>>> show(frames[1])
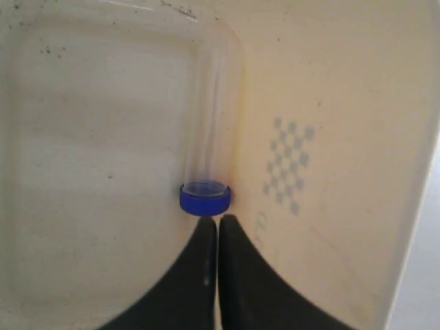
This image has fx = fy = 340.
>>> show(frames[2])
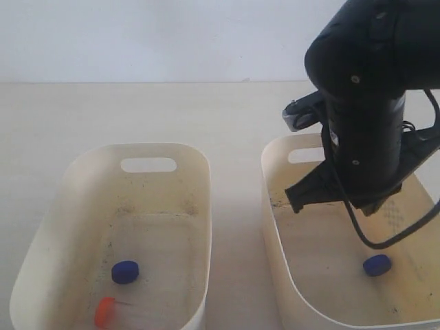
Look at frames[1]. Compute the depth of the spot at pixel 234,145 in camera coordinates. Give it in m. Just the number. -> 0.240
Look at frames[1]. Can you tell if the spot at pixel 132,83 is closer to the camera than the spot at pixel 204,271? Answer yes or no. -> no
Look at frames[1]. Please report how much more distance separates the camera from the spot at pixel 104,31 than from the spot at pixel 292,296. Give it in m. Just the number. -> 0.123
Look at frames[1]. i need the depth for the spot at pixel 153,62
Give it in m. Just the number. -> 0.208
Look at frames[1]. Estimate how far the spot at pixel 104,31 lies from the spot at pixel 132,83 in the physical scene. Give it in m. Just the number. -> 0.032
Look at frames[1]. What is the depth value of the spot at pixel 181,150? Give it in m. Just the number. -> 0.229
